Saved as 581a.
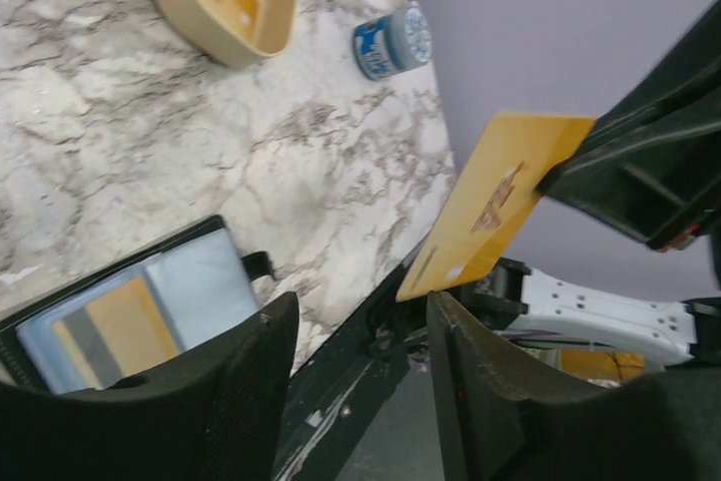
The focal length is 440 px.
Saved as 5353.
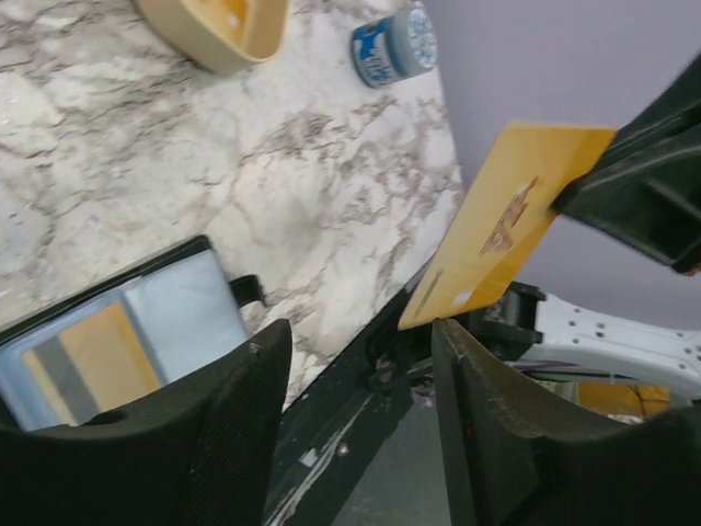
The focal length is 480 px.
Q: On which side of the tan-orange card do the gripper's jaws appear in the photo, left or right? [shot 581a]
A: left
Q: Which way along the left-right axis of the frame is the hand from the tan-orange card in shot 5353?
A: left
